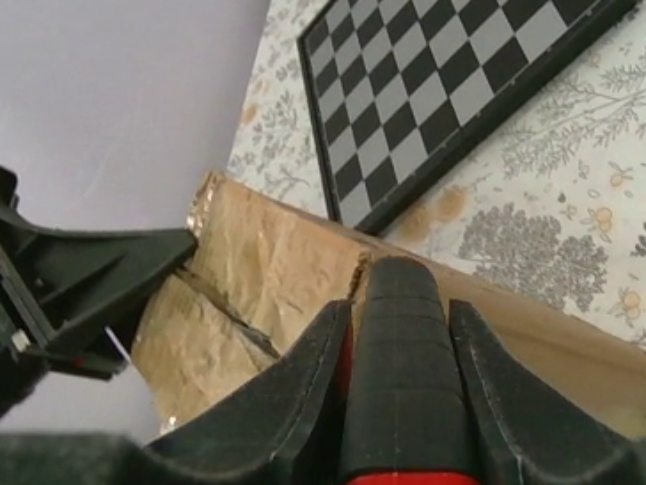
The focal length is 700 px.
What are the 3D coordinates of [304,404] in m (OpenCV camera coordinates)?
(-0.002, 0.021, 0.093)

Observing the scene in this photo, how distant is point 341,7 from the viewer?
2.410ft

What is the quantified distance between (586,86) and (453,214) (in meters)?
0.14

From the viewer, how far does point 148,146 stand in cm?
88.5

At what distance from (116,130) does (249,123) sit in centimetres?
15.6

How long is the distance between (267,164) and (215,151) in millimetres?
150

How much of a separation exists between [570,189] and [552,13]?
0.13 metres

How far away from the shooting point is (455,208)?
531 mm

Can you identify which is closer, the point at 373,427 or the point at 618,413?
the point at 373,427

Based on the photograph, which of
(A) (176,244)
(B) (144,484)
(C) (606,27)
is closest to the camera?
(B) (144,484)

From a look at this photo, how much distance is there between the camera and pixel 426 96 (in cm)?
56.7

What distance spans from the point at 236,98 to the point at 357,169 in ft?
1.30

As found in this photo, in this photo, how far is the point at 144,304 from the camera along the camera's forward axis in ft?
1.27

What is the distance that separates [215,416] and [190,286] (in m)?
0.27

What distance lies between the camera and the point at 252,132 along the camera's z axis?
2.848 feet

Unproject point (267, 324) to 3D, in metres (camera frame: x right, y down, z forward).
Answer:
(-0.022, 0.033, 0.289)

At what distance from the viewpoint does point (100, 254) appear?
0.39 m

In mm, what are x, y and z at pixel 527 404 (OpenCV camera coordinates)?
(27, 21, 89)

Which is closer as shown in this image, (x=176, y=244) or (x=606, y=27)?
(x=176, y=244)

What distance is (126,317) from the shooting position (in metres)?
0.39

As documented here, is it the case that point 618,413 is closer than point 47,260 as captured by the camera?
Yes

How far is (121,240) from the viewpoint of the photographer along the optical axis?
1.266ft

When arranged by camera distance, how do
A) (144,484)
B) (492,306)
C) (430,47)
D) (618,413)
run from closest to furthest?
(144,484)
(492,306)
(618,413)
(430,47)
